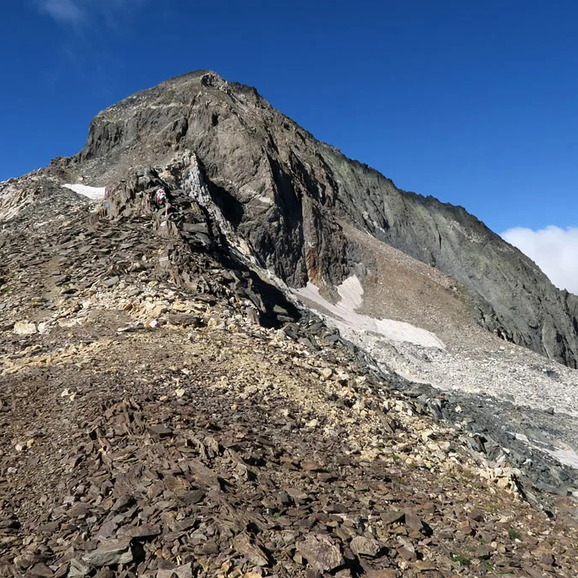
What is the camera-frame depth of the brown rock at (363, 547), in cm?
637.5
